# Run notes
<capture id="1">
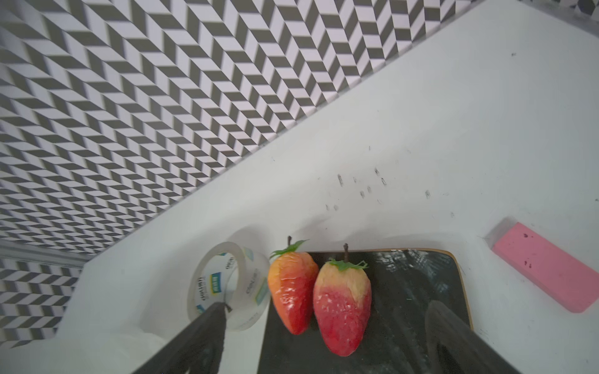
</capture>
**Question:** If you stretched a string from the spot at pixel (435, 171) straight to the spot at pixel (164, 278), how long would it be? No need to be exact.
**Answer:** 48 cm.

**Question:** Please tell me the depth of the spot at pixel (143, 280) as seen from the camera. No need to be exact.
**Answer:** 42 cm.

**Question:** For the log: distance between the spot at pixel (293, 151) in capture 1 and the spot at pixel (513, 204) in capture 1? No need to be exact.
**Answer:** 29 cm.

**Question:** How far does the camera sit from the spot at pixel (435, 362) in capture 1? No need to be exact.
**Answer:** 8 cm.

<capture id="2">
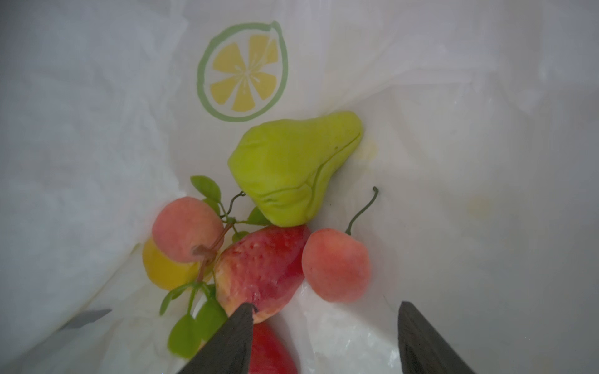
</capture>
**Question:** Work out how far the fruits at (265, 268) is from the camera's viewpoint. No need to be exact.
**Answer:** 12 cm.

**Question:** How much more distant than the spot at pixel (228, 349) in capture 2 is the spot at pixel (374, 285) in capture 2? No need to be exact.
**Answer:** 6 cm.

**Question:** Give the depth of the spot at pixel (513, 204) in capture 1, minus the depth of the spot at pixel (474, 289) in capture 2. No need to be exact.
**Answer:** 8 cm.

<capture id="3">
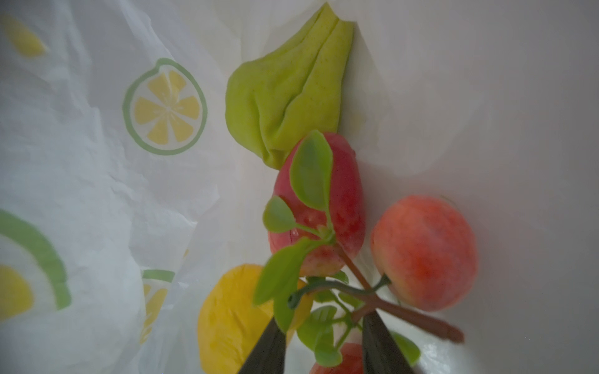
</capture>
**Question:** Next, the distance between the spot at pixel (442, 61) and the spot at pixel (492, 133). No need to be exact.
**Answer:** 3 cm.

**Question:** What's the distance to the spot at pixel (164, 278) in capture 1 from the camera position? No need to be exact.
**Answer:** 39 cm.

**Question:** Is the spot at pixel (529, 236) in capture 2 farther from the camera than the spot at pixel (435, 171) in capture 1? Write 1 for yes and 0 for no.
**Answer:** 0

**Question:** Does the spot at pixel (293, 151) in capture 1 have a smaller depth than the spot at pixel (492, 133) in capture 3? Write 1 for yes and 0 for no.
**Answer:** 0

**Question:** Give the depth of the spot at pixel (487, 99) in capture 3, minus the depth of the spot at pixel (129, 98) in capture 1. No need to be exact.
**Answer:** -26 cm.

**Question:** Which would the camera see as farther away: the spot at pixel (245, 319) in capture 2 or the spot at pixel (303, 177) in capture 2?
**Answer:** The spot at pixel (303, 177) in capture 2.

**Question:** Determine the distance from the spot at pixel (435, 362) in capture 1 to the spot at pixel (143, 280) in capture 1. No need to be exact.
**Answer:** 52 cm.

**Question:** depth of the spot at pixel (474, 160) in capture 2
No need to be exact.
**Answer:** 12 cm.

